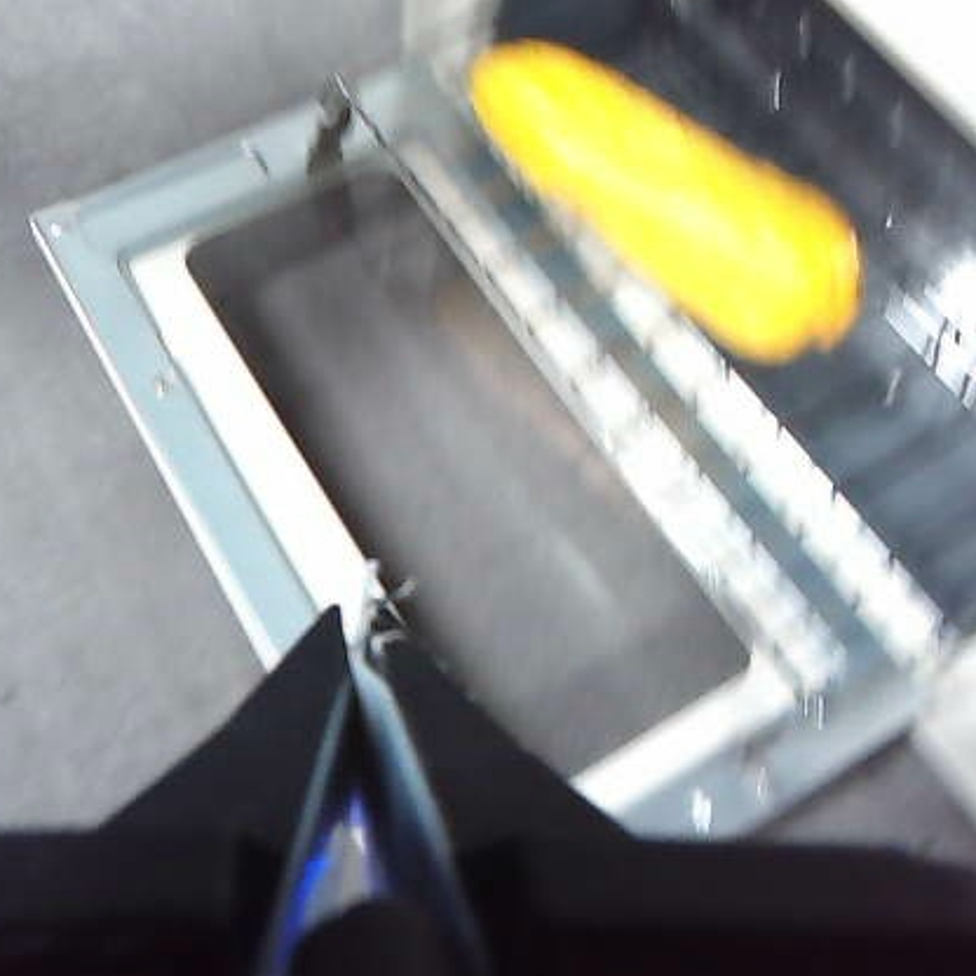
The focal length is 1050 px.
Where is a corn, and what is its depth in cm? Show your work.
Position in the image: (669, 195)
Edge pixels: (622, 262), (703, 128)
Span in pixels = sqrt((703 - 622)^2 + (262 - 128)^2) = 157 px
Physical span ≈ 4.5 cm
Distance = focal length * physical span / span in pixels = 1050 * 4.5 / 157 = 30.1 cm
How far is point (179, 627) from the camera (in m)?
0.356
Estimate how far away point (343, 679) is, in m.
0.106
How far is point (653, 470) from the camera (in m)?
0.371
